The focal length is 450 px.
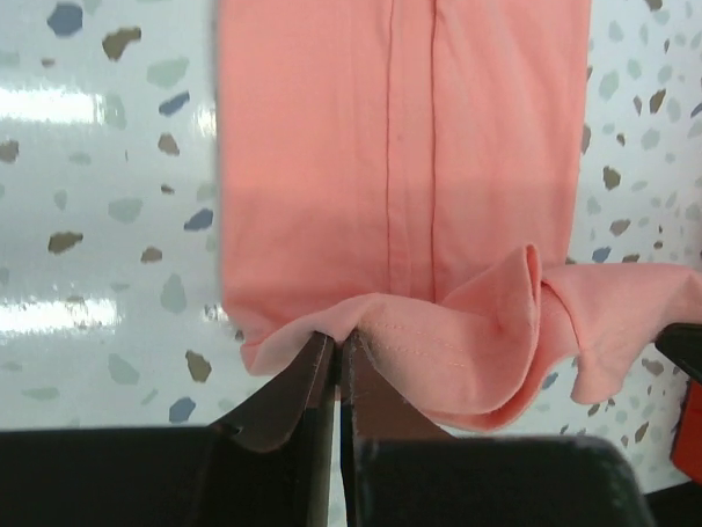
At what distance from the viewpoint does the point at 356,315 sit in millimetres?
141

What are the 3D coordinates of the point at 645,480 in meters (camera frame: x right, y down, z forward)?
(0.264, 0.194, 0.392)

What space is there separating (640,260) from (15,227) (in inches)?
15.92

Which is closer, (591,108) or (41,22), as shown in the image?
(41,22)

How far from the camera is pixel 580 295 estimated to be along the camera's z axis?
169 millimetres

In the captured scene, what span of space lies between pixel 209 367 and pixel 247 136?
0.125 meters

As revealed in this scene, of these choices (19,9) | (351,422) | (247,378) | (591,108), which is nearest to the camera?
(351,422)

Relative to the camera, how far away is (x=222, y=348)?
0.814 ft

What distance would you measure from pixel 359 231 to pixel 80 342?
0.154 metres

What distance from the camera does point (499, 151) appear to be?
0.286 m

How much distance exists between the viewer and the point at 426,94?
263 millimetres

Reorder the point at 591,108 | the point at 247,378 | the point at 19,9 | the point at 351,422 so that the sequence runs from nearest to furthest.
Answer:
the point at 351,422 → the point at 19,9 → the point at 247,378 → the point at 591,108

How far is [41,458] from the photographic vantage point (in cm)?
3.3

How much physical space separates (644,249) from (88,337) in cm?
38.3

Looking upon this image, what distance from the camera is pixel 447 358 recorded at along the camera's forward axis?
0.149 metres

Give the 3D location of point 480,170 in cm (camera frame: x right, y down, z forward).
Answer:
(8.2, -5.9, 28.3)

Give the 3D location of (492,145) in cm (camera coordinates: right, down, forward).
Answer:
(9.0, -7.5, 28.3)

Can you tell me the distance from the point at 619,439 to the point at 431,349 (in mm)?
325

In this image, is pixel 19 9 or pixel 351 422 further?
pixel 19 9

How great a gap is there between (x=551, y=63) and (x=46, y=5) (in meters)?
0.279

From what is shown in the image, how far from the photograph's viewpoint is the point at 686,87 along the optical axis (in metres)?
0.332

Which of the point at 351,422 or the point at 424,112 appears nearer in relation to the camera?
the point at 351,422

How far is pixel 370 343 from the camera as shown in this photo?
0.145 m
